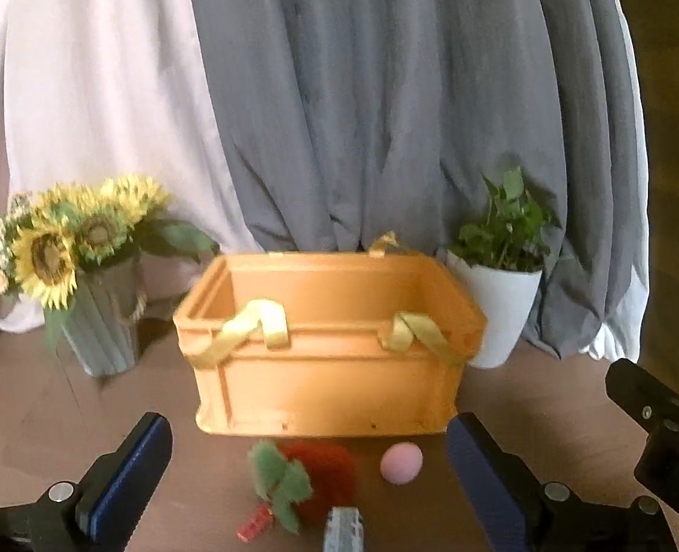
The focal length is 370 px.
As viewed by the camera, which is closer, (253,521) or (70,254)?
(253,521)

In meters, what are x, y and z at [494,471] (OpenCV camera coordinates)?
(0.039, 0.046, 0.074)

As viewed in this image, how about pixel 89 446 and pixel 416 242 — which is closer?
pixel 89 446

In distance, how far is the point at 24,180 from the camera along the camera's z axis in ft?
1.359

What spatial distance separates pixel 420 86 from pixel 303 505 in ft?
1.615

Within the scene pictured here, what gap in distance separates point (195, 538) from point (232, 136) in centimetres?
54.3

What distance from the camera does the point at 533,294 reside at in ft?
1.475

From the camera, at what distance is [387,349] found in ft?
1.018

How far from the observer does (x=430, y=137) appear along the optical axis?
478mm

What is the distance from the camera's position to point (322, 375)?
0.336m

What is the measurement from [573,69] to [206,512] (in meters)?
0.693

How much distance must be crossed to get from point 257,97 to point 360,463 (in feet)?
1.549

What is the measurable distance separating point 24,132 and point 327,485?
643mm

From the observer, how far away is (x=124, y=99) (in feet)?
1.418

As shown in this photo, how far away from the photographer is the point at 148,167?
48.0 centimetres

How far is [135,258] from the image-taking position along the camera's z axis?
1.385ft

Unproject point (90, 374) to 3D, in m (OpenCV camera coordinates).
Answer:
(-0.357, 0.134, 0.426)

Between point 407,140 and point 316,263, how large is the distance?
0.682 ft

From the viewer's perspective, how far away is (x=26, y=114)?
37.7 centimetres

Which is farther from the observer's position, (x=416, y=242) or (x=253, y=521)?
(x=416, y=242)

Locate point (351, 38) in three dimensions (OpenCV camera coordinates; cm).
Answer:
(2.5, -35.2, 46.0)

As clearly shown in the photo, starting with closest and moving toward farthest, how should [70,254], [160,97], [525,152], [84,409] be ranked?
[70,254] < [84,409] < [160,97] < [525,152]

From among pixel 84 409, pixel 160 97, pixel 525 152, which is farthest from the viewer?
pixel 525 152
